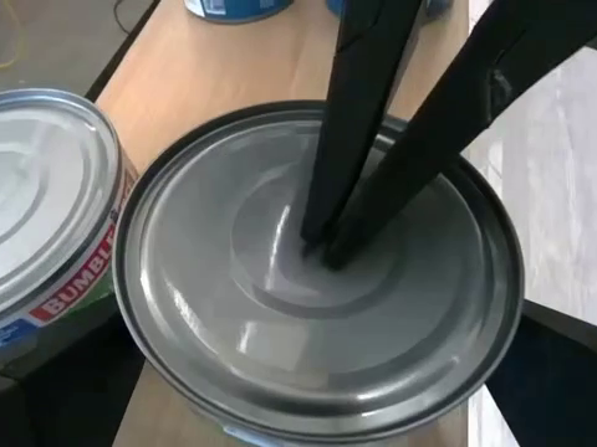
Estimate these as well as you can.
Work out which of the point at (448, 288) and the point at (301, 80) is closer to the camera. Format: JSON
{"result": "point at (448, 288)"}
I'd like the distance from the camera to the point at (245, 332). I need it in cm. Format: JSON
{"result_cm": 8.1}
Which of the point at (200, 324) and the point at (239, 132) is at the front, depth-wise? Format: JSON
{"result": "point at (200, 324)"}
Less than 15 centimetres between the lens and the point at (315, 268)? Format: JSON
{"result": true}
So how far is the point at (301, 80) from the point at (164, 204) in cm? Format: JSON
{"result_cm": 14.5}
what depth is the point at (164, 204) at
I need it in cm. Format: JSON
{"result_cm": 9.2}
